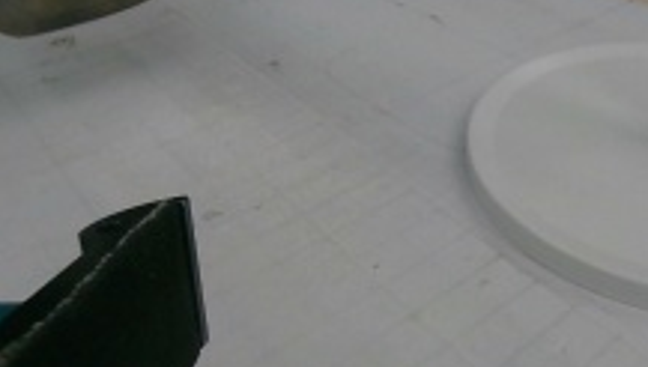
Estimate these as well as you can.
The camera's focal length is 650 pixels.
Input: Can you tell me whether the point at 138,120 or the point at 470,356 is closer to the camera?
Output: The nearer one is the point at 470,356.
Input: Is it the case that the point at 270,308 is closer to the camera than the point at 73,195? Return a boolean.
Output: true
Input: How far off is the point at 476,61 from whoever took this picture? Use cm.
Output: The depth is 39.3 centimetres.
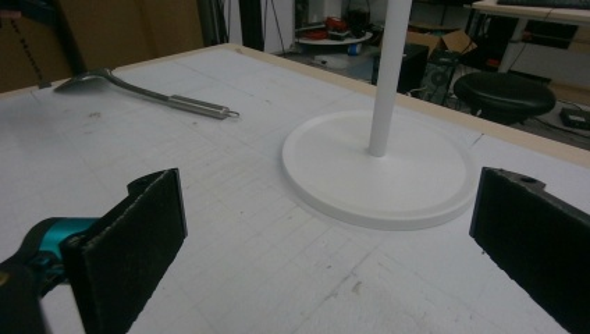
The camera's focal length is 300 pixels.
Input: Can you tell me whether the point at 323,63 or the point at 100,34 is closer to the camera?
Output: The nearer one is the point at 100,34.
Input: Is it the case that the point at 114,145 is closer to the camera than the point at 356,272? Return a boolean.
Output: false
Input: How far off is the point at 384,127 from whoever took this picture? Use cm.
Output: The depth is 30.9 centimetres.
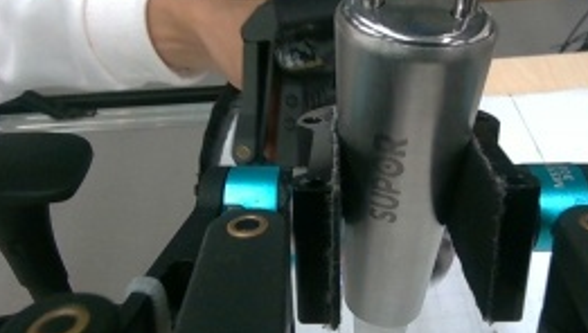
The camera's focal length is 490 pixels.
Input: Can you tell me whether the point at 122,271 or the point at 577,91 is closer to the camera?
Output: The nearer one is the point at 577,91.
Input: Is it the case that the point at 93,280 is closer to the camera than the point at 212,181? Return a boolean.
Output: false
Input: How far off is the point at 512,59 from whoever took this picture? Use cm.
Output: The depth is 68.0 centimetres.
